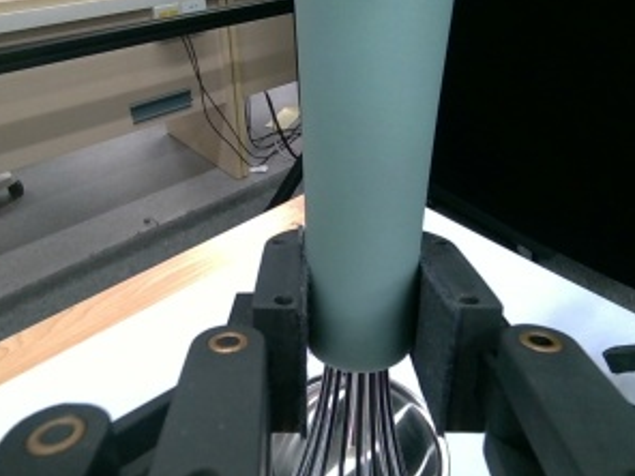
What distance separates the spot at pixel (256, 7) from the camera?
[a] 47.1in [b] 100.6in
[a] 47.1in
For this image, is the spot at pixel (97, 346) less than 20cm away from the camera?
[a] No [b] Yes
[a] No
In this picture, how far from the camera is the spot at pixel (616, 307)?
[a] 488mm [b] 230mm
[a] 488mm
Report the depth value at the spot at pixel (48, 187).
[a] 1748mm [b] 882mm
[a] 1748mm
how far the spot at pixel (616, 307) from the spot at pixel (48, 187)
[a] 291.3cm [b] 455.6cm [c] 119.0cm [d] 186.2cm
[d] 186.2cm
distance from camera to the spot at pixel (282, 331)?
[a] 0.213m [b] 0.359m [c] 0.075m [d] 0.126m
[c] 0.075m
